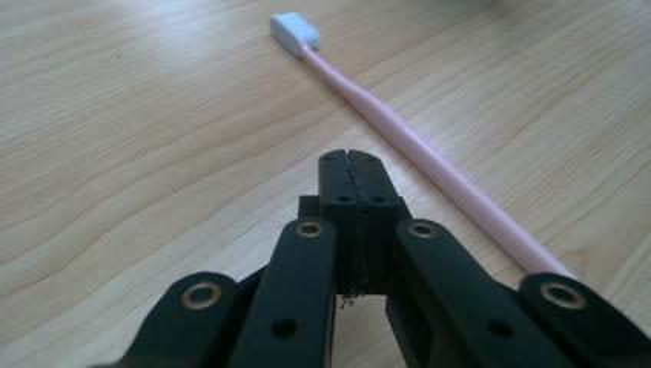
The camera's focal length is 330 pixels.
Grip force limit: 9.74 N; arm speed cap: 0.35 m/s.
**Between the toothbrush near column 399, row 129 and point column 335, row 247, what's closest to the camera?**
Point column 335, row 247.

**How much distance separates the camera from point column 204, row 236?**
13.3 cm.

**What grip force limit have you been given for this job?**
9.74 N

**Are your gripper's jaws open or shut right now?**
Your gripper's jaws are shut.

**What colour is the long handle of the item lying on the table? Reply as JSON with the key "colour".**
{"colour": "pink"}

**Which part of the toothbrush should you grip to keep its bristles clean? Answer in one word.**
Handle

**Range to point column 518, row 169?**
15.5 cm.

